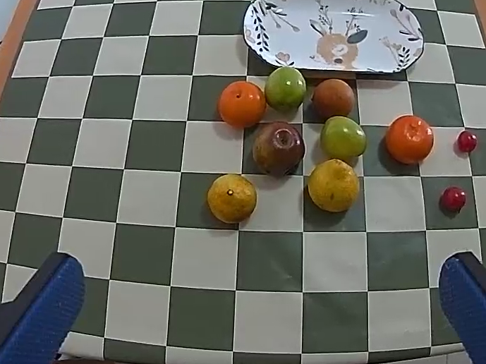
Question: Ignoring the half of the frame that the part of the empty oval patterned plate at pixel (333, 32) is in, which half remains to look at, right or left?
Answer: Left.

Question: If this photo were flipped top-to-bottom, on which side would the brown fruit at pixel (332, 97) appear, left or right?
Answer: Right.

